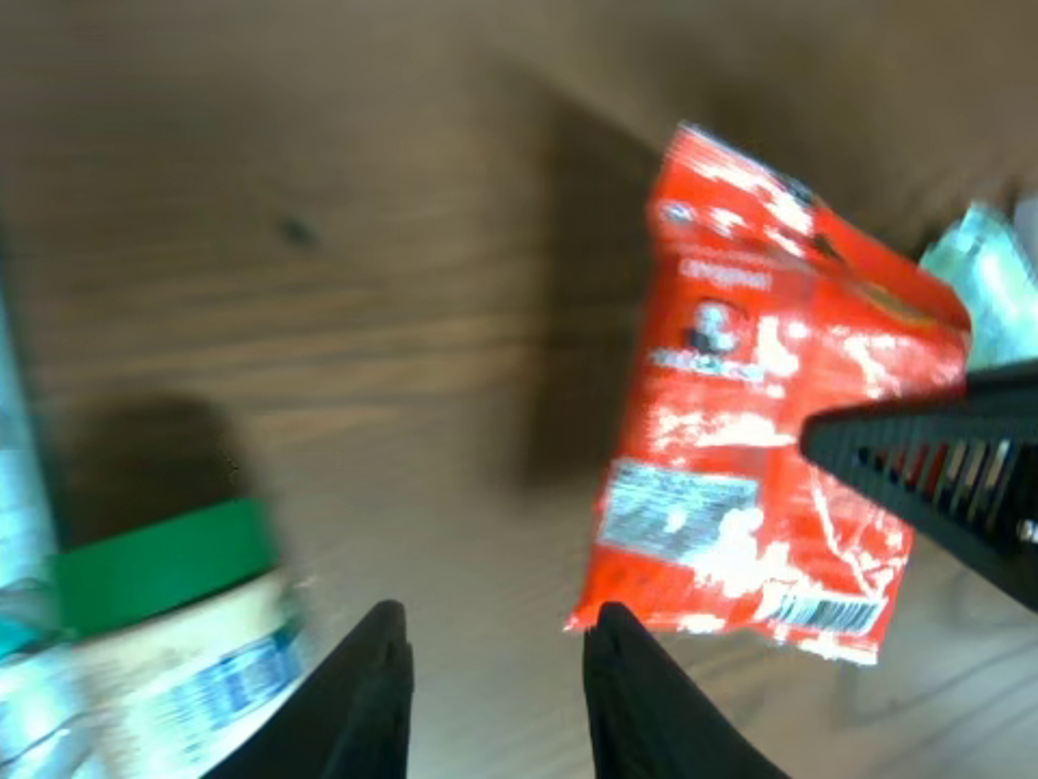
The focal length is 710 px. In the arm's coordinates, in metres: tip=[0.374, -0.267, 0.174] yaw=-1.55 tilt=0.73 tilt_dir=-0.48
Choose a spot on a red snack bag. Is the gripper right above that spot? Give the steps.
Red snack bag: at (801, 325)
Spot straight below the gripper: (294, 554)
Error right in the image ≈ 0.133 m
Error up in the image ≈ 0.074 m
Image right, in the arm's axes = (cos(yaw), sin(yaw)) = (cos(-1.55), sin(-1.55)) = (0.021, -1.000)
Image up, in the arm's axes = (-sin(yaw), cos(yaw)) = (1.000, 0.021)
Move = error right · image right + error up · image up = 0.133 · (0.021, -1.000) + 0.074 · (1.000, 0.021) = (0.077, -0.131) m
Goal = tip + move = (0.374, -0.267) + (0.077, -0.131) = (0.451, -0.398) m
Distance to move = √(0.077² + (-0.131)²) = 0.152 m
Lined up (within 0.02 m)? 0.152 ≥ 0.02, so no
